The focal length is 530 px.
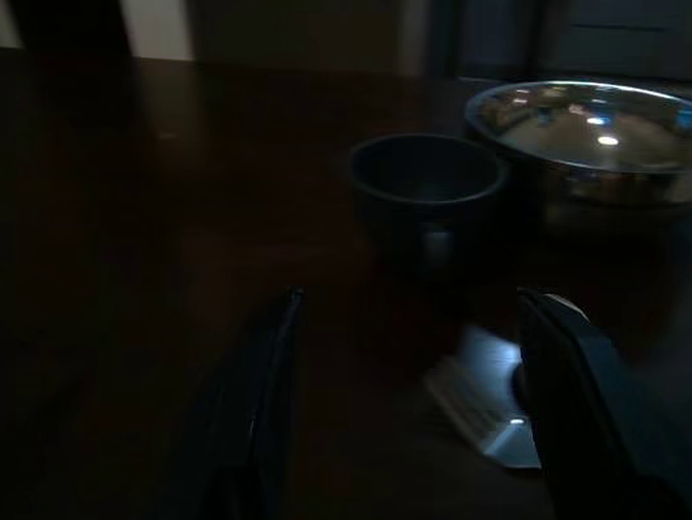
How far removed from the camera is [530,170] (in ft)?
1.139

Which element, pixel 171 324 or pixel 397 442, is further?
pixel 171 324

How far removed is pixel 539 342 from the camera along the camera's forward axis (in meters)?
0.094

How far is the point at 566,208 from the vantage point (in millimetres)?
346

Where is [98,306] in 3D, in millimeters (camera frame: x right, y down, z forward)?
(-149, 28, 321)

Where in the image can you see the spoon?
(492, 400)

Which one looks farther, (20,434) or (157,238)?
(157,238)

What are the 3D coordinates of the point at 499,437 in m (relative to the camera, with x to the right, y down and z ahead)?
(0.070, 0.081, 0.246)

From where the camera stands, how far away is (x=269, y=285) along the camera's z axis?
1.112 feet

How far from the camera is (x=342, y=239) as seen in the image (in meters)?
0.383

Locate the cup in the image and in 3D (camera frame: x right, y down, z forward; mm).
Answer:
(430,184), at (61, -54, 377)

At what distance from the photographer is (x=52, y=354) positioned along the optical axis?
28.9 cm

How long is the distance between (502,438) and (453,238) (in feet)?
0.370

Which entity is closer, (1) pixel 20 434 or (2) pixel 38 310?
(1) pixel 20 434

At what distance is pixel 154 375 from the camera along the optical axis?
0.906 ft

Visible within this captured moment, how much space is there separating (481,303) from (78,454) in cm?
22.4

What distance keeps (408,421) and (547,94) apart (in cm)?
32.3

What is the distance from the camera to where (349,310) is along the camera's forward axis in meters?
0.317

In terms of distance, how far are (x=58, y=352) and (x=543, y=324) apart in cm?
27.8
